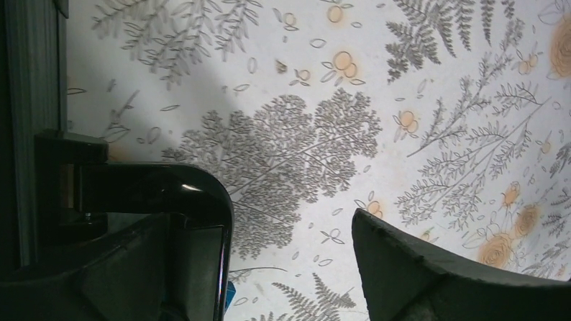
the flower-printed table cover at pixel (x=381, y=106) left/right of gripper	right
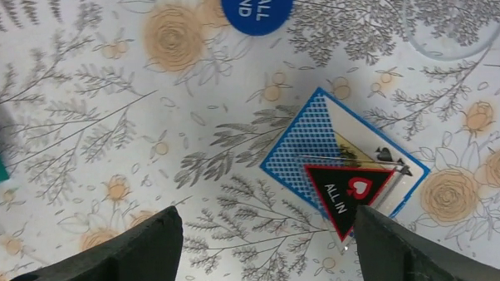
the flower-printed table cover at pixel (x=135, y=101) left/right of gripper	left
